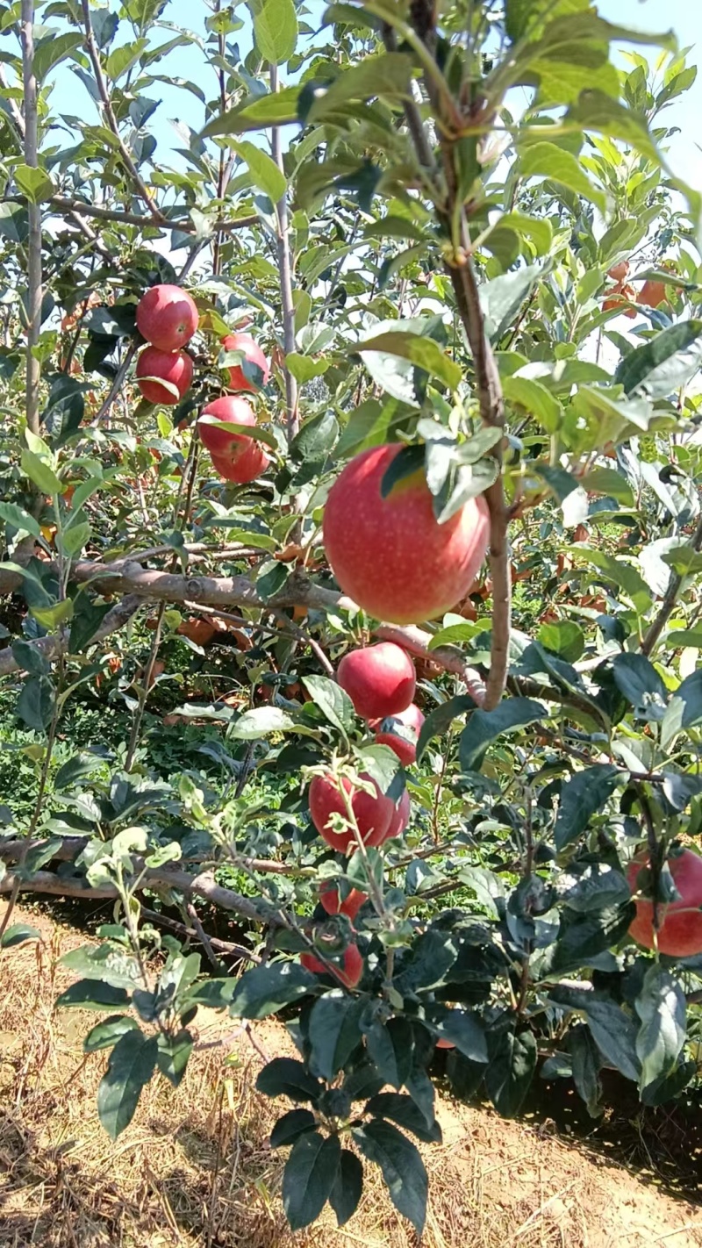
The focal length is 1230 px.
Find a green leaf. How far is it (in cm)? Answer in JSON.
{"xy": [660, 1025], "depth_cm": 81.2}
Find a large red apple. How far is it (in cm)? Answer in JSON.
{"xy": [399, 541], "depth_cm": 66.8}
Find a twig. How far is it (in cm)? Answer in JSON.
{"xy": [286, 278], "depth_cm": 112.7}
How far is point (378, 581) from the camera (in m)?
0.684
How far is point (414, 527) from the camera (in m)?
0.663
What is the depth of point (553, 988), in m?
0.911
